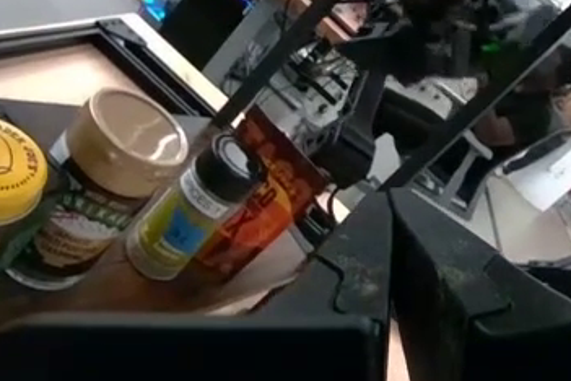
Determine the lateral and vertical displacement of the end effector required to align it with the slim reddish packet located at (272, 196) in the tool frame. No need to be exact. Left 7 centimetres, down 17 centimetres
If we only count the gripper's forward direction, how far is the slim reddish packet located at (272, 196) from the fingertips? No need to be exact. 32 centimetres
